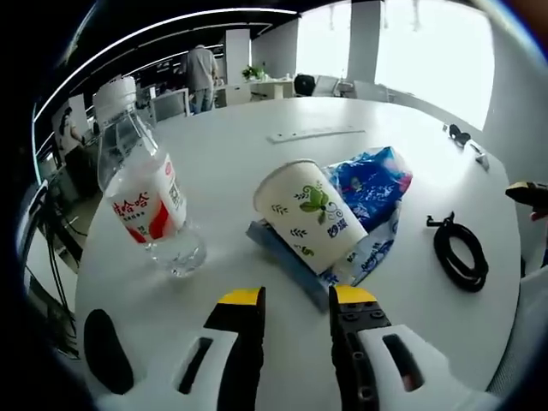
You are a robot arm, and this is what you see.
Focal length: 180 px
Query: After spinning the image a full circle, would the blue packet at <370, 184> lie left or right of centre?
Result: right
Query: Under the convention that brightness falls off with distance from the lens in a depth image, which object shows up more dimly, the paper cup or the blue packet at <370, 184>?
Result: the blue packet
